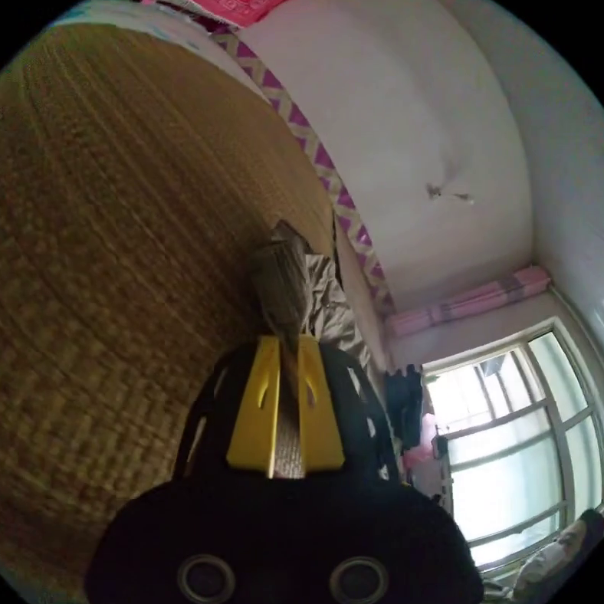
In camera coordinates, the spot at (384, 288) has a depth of 242 cm.
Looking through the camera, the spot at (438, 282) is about 227 cm away.
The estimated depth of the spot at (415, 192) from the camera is 170 cm.
